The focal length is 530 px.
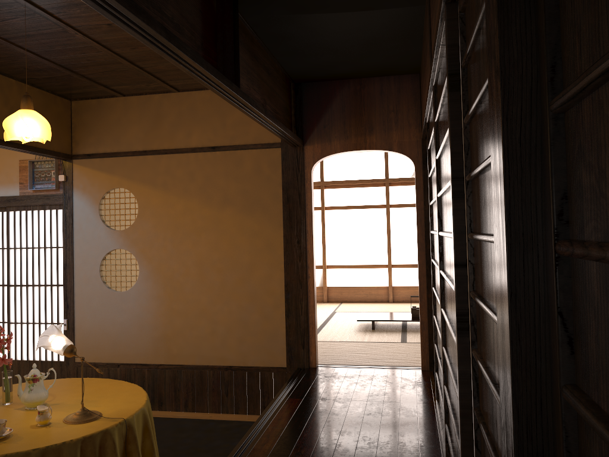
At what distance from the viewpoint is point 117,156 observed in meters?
5.14

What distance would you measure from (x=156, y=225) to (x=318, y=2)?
9.25ft

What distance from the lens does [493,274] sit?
1361 mm

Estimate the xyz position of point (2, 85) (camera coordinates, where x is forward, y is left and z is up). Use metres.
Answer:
(4.36, 2.51, 1.19)

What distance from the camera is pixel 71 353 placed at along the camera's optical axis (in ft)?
9.43

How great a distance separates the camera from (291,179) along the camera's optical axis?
15.8 feet

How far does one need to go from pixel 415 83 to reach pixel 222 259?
7.76 feet

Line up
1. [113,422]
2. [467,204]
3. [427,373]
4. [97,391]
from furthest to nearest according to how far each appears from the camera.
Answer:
[427,373], [97,391], [113,422], [467,204]

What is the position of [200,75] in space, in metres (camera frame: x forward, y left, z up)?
(2.54, 0.51, 0.74)

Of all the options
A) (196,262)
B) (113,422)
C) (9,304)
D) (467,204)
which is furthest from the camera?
(9,304)

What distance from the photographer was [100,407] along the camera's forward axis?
3042mm

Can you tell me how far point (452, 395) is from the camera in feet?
7.67

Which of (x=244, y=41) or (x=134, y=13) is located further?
(x=244, y=41)

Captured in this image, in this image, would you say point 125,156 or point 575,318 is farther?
point 125,156

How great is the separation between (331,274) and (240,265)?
8.26 meters

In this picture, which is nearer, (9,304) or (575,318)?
(575,318)

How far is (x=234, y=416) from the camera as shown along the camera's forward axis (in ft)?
15.9

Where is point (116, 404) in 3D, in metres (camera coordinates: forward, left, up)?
(3.10, 1.09, -1.02)

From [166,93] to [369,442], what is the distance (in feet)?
11.9

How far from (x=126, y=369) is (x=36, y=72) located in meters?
2.81

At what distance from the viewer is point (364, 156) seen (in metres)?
13.1

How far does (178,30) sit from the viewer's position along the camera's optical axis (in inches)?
94.7

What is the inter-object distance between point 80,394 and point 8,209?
2.94 meters
